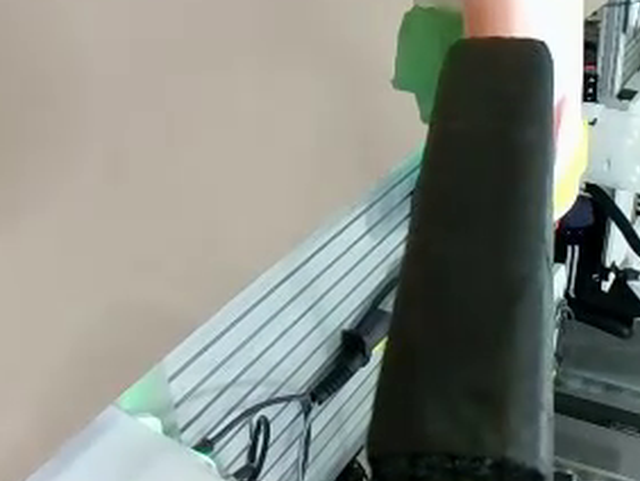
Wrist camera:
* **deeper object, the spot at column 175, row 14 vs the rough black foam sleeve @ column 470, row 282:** spot at column 175, row 14
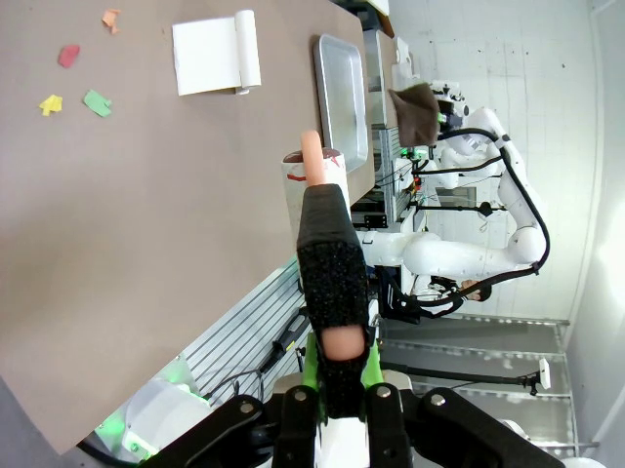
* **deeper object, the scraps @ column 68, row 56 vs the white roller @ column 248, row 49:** white roller
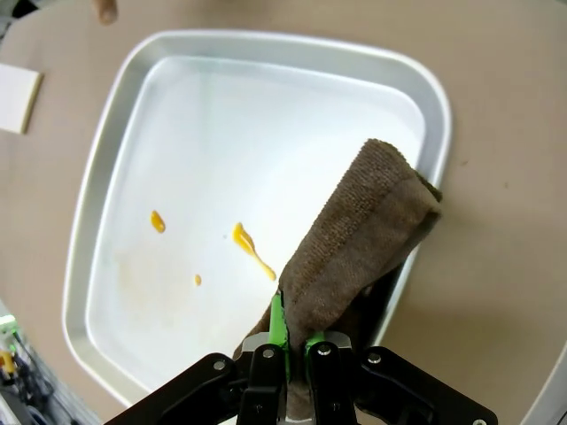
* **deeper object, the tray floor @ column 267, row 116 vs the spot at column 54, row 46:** spot at column 54, row 46
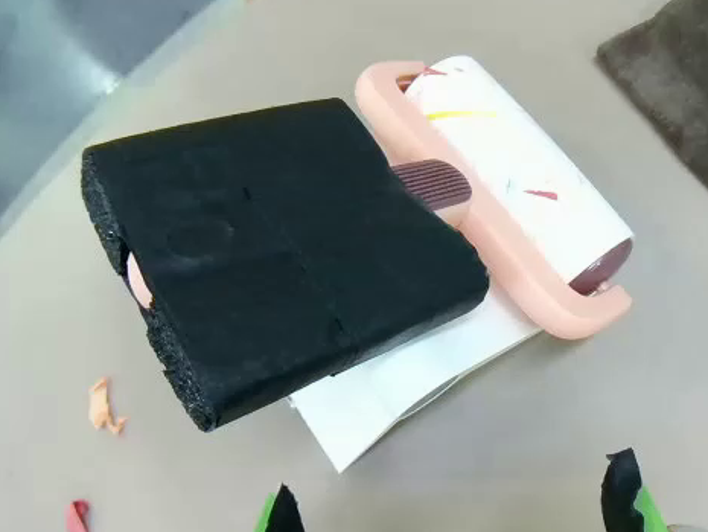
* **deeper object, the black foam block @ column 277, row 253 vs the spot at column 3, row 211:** spot at column 3, row 211
